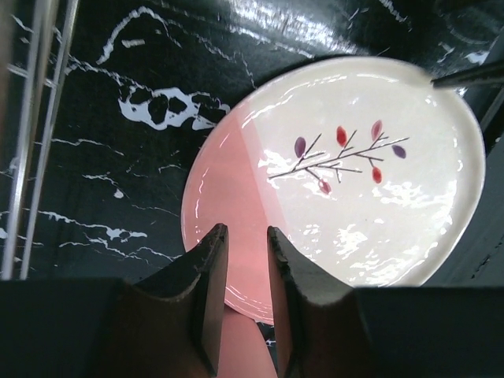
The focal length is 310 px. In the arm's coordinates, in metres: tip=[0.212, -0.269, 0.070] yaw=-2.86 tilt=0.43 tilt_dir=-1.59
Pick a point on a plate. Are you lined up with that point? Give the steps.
Plate: at (352, 157)
Going straight down, the gripper lands at: (239, 186)
Offset right in the image ≈ 0.073 m
Offset up in the image ≈ 0.017 m
Image right, in the arm's axes = (cos(yaw), sin(yaw)) = (cos(-2.86), sin(-2.86)) = (-0.961, -0.278)
Image up, in the arm's axes = (-sin(yaw), cos(yaw)) = (0.278, -0.961)
Move = offset right × image right + offset up × image up = 0.073 × (-0.961, -0.278) + 0.017 × (0.278, -0.961) = (-0.065, -0.037) m
New position = tip + move = (0.212, -0.269) + (-0.065, -0.037) = (0.147, -0.306) m
Distance to move = √((-0.065)² + (-0.037)²) = 0.075 m
Lined up (within 0.02 m)? 0.075 ≥ 0.02, so no
